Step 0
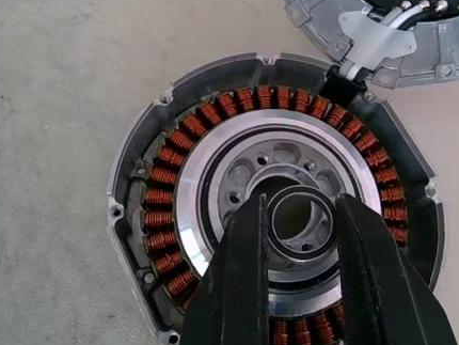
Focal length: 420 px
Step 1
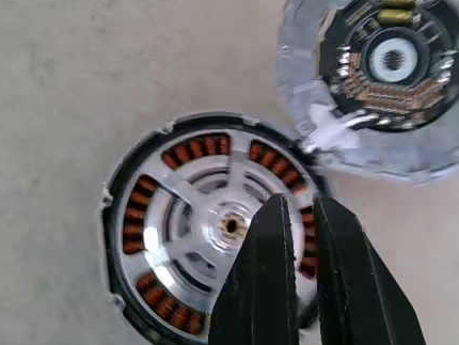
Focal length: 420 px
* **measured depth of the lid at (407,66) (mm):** 120
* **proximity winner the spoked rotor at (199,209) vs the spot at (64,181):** spoked rotor at (199,209)
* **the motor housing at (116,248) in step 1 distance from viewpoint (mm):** 121
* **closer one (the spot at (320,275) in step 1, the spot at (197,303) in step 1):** spot at (320,275) in step 1
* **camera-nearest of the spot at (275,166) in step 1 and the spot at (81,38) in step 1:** spot at (275,166) in step 1
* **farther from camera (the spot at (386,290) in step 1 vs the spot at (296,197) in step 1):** spot at (296,197) in step 1
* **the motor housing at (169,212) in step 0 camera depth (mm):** 112
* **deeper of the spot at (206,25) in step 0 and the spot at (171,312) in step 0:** spot at (206,25) in step 0
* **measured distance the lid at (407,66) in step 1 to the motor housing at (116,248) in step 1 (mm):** 99
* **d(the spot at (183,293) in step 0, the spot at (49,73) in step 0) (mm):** 91
